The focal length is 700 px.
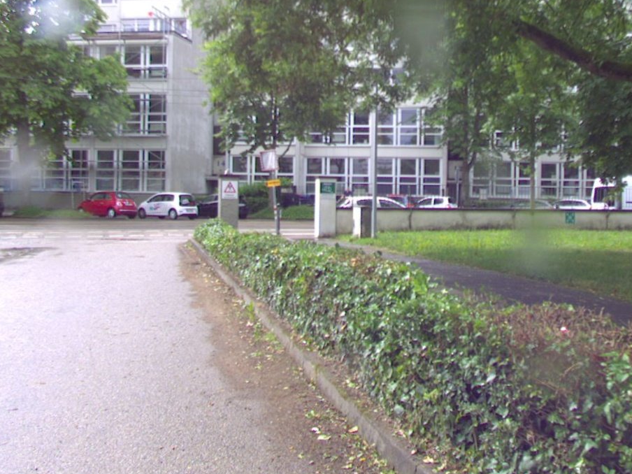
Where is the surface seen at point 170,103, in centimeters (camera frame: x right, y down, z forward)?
(-968, -870, 4680)

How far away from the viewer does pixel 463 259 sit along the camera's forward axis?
12.8 metres

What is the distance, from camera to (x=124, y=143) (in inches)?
1872

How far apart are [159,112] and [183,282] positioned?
4601 centimetres

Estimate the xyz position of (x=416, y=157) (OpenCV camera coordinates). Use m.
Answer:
(7.63, -5.88, 52.25)

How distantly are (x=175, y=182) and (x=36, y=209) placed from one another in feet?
35.0

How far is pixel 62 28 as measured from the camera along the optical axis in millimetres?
35572

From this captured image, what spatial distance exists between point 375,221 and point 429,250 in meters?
3.91

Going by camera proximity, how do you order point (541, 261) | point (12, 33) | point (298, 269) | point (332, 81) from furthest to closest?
point (12, 33) → point (332, 81) → point (541, 261) → point (298, 269)

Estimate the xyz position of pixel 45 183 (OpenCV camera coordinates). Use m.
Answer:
(-17.81, -3.49, 47.27)

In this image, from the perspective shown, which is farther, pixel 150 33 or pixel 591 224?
pixel 150 33

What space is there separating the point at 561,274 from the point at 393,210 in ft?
40.5

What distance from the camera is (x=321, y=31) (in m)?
9.83

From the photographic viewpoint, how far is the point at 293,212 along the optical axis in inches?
1606

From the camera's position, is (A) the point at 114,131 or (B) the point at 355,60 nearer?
(B) the point at 355,60

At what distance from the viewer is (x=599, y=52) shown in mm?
10681

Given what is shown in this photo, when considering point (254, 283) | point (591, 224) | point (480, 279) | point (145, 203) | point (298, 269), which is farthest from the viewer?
point (145, 203)

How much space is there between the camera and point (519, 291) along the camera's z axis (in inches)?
335

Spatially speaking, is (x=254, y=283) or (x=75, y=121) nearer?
(x=254, y=283)

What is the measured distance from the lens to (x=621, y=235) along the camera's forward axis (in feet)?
70.4

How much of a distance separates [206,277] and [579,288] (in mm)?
6047

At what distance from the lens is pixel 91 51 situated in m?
47.8

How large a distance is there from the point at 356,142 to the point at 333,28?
144 ft
